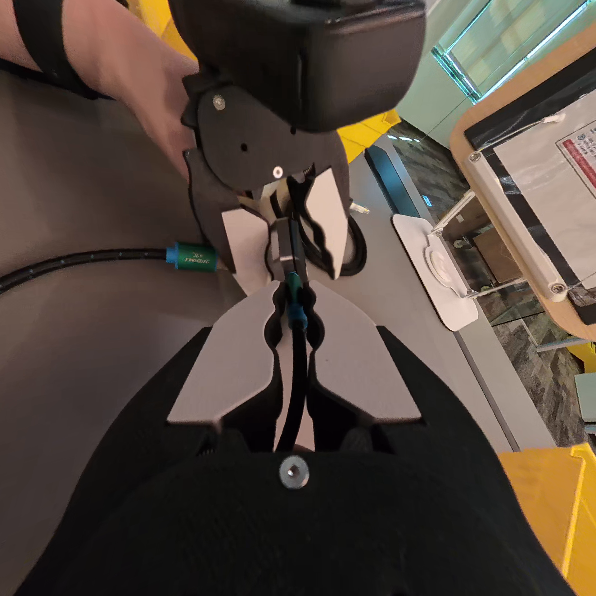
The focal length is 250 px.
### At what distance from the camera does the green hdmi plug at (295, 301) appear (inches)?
5.2

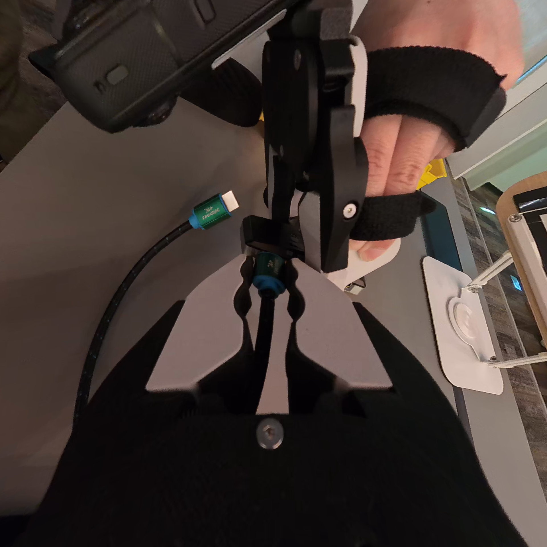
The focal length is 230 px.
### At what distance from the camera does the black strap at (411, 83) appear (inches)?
3.4

